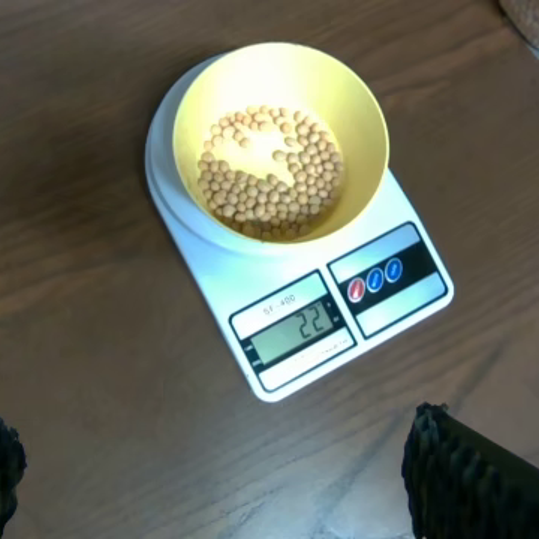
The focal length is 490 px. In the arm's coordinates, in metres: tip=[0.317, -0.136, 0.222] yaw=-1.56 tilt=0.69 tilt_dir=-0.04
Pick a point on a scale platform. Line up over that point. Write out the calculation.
Scale platform: pixel (309, 306)
Going straight down, the gripper lands at: (198, 401)
Offset right in the picture ≈ 0.070 m
Offset up in the picture ≈ 0.061 m
Picture right, in the arm's axes = (cos(yaw), sin(yaw)) = (cos(-1.56), sin(-1.56)) = (0.011, -1.000)
Picture up, in the arm's axes = (-sin(yaw), cos(yaw)) = (1.000, 0.011)
Move = offset right × picture right + offset up × picture up = 0.070 × (0.011, -1.000) + 0.061 × (1.000, 0.011) = (0.062, -0.069) m
Goal = tip + move = (0.317, -0.136) + (0.062, -0.069) = (0.379, -0.205) m
Length of the move = √(0.062² + (-0.069)²) = 0.093 m
Lined up to begin with (within 0.02 m)? 0.093 ≥ 0.02, so no
